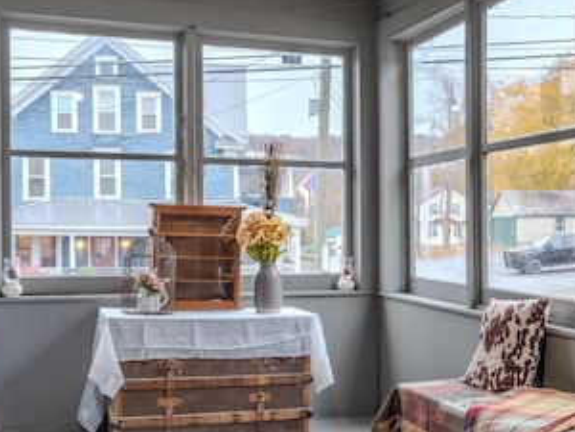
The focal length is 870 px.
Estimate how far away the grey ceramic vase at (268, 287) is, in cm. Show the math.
Edges: (268, 262), (268, 313)
Actual span ≈ 30.5 cm
Apparent span = 313 − 262 = 51 px
Distance from the camera = focal length × actual span / apparent span = 870 × 30.5 / 51 = 520.3 cm
